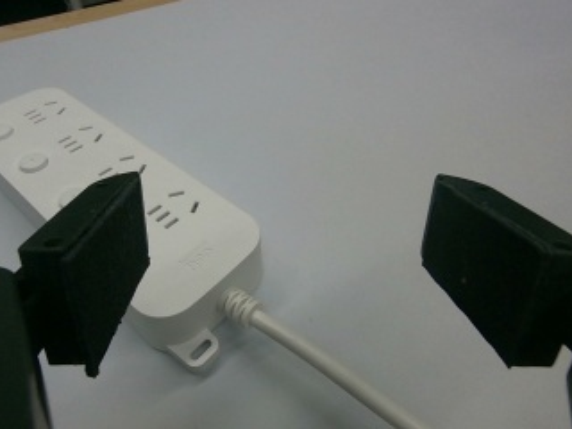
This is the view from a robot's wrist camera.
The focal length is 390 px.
Subtracting the depth of the surface at (517, 295) from that of the surface at (553, 204) gives 0.166 meters.
Subtracting the depth of the surface at (531, 388) from that of the surface at (360, 161) gives 0.097 meters.
Subtracting the depth of the surface at (440, 236) from that of the surface at (311, 201) gives 0.139 meters.
The distance separating the surface at (517, 295) and the surface at (553, 204) is roughly 0.204 meters.
The direct distance between the surface at (8, 147) and the surface at (440, 236) works out to 0.229 meters.
